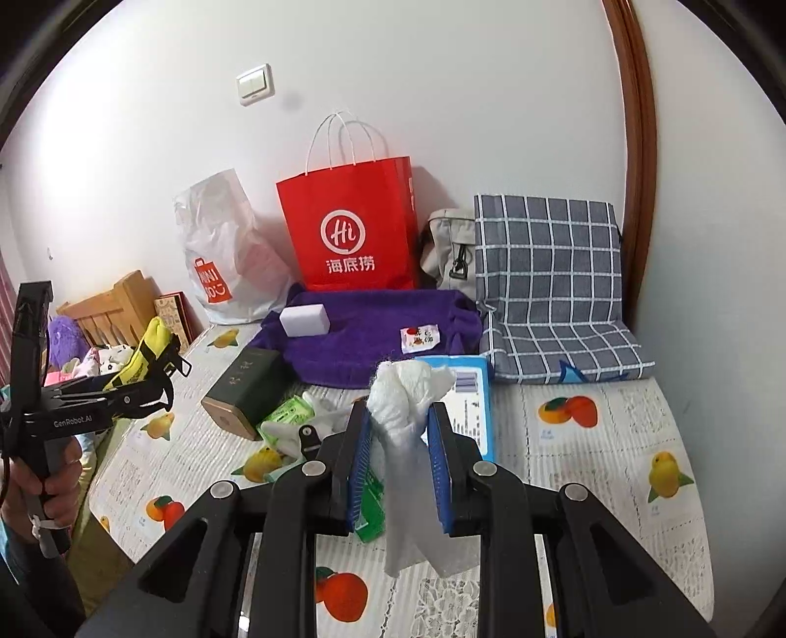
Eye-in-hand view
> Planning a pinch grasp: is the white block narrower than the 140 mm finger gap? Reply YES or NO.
YES
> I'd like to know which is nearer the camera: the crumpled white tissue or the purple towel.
the crumpled white tissue
